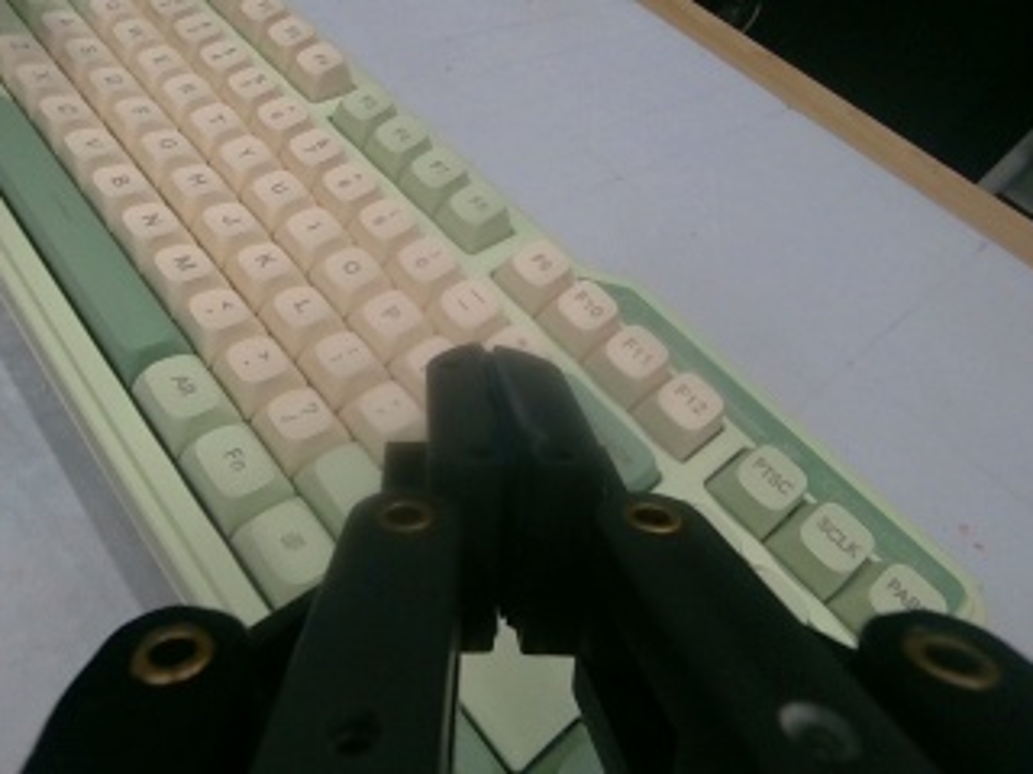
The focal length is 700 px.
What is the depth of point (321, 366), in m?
0.174
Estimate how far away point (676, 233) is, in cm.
29.1
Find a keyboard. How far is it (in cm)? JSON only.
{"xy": [243, 240], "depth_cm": 19.6}
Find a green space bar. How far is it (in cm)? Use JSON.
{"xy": [133, 330], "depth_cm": 17.1}
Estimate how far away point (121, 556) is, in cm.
16.6
